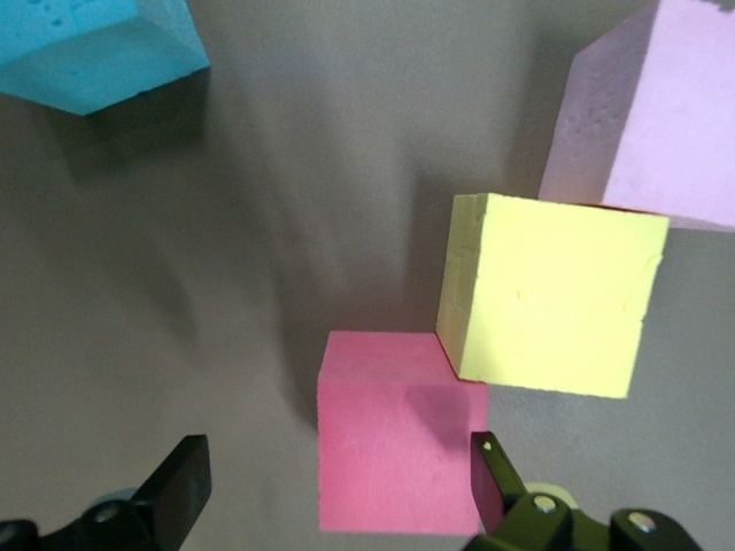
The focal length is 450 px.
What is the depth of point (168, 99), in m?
0.188
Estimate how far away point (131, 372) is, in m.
0.210
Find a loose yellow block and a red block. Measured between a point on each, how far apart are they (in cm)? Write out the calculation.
Loose yellow block: pixel (551, 293), depth: about 14.5 cm
Red block: pixel (396, 436), depth: about 15.3 cm
Gap across the image: about 7.1 cm
Depth gap = 15.3 - 14.5 = 0.8 cm
Total distance = sqrt(gap across the image^2 + depth gap^2) = sqrt(7.1^2 + 0.8^2) = 7.1 cm
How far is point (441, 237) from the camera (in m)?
0.199
